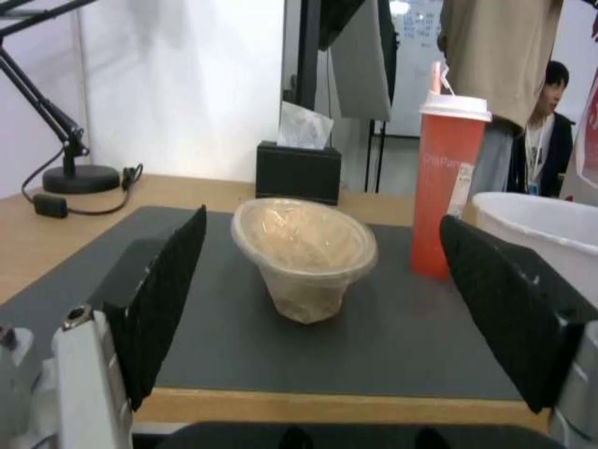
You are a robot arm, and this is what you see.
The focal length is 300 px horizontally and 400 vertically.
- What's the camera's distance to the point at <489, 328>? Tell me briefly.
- Approximately 98 millimetres.
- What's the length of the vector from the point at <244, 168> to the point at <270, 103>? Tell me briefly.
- Roughly 154 millimetres.
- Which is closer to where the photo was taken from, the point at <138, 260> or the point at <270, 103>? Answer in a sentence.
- The point at <138, 260> is closer.
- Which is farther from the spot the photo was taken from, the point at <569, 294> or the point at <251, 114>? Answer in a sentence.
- It would be the point at <251, 114>.
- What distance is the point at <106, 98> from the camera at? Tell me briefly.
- Approximately 823 millimetres.
